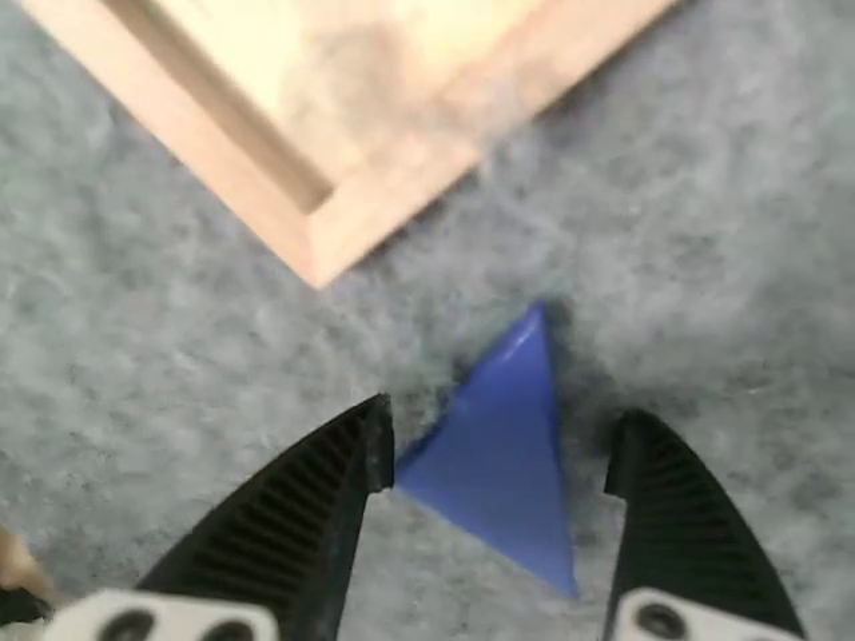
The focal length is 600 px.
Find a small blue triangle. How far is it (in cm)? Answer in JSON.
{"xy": [515, 468], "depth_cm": 11.8}
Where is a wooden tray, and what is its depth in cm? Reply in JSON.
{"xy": [321, 200], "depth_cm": 9.6}
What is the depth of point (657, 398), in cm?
11.0
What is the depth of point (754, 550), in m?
0.085
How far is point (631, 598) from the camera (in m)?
0.075
